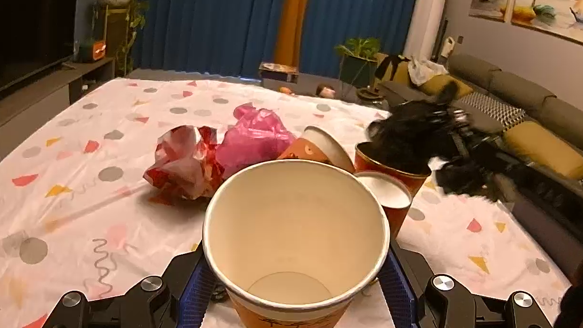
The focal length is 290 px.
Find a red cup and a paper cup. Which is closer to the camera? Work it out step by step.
Red cup: pixel (363, 151), depth ≈ 26.3 cm
Paper cup: pixel (297, 235), depth ≈ 13.1 cm
Comparison: 13.1 < 26.3
Answer: paper cup
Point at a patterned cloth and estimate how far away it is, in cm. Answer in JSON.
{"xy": [66, 214], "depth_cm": 21.0}
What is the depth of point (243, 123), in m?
0.310
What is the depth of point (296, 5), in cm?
284.3
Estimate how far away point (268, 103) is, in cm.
58.4
